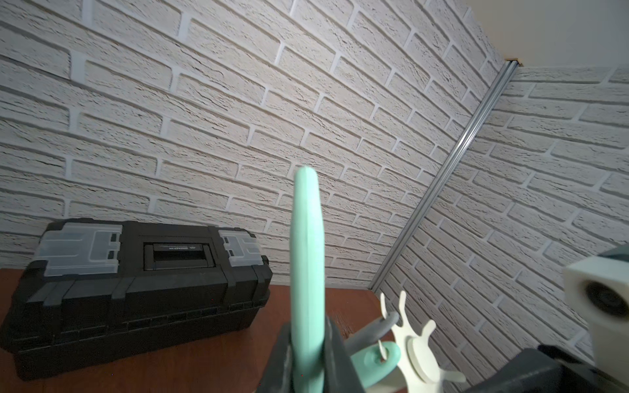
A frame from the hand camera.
Prompt: Can you tell me whether the point at 448,56 or the point at 70,171 is closer to the camera?
Options: the point at 448,56 | the point at 70,171
Response: the point at 70,171

Prompt: Can you tell me whether the point at 74,67 or the point at 545,48 is closer to the camera?
Options: the point at 74,67 | the point at 545,48
Response: the point at 74,67

Prompt: Can you tell me whether the point at 115,123 or the point at 505,13 is closer to the camera?
Options: the point at 505,13 | the point at 115,123
Response: the point at 115,123

Prompt: What's the 3D distance the point at 74,67 to the point at 70,171?
Options: 19.3 centimetres | 8.4 centimetres | 12.7 centimetres | 29.4 centimetres
Response: 19.3 centimetres

Prompt: Let me check the distance from the point at 545,48 to the point at 505,13.
Options: 29.7 centimetres | 16.3 centimetres
Response: 16.3 centimetres

Prompt: does the point at 173,257 sit further than 20 centimetres away from the lens
Options: Yes | No
Response: Yes

